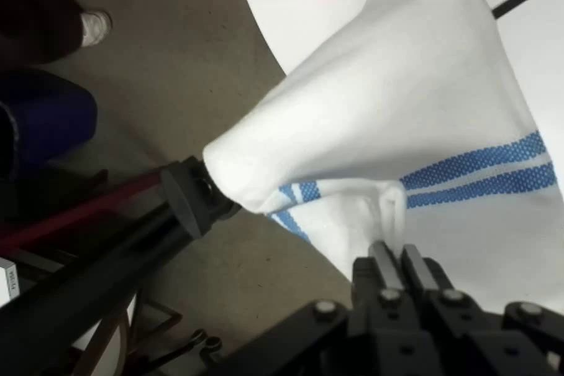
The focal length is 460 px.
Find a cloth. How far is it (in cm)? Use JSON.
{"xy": [386, 150], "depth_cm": 18.7}
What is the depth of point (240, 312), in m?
1.898
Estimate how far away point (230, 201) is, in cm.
24.1
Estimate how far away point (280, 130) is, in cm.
19.5
